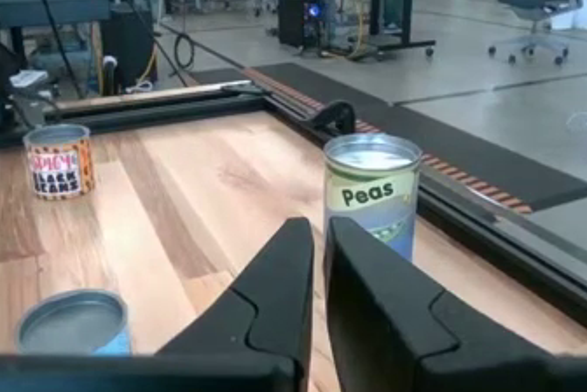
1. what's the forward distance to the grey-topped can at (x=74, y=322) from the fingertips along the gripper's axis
~7.7 in.
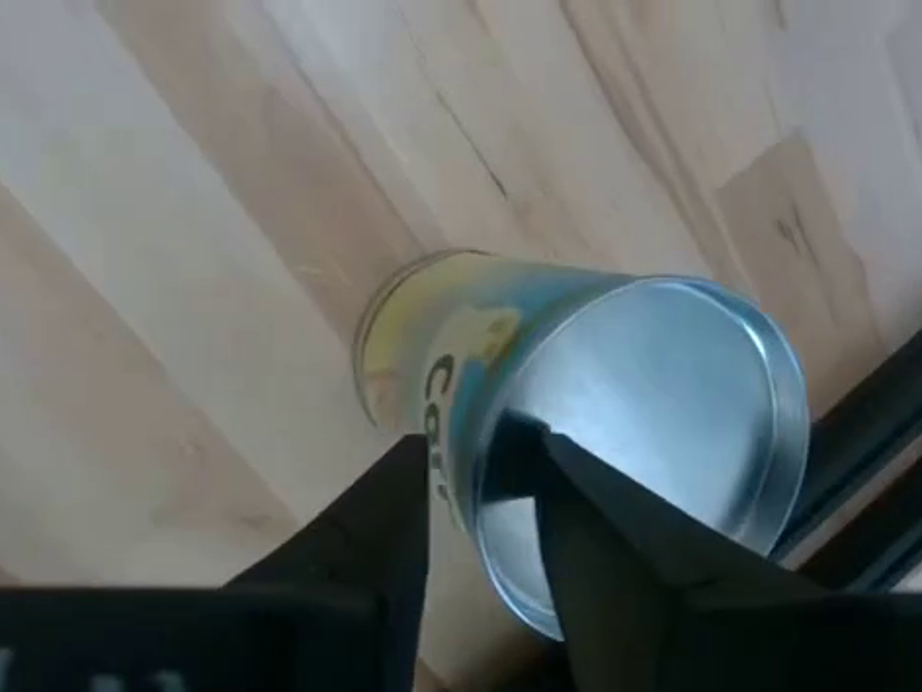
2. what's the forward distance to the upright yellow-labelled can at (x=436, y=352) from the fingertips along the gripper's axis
~0.9 in.
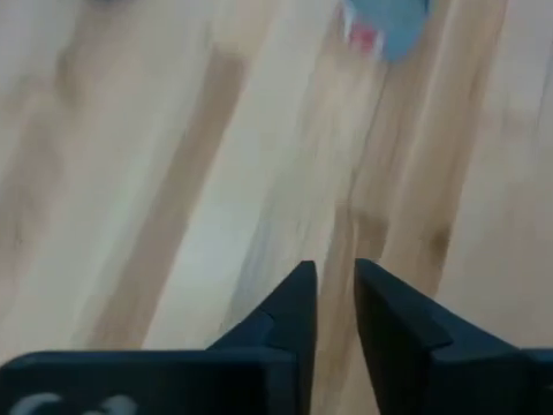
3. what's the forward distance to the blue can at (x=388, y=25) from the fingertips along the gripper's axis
~7.7 in.
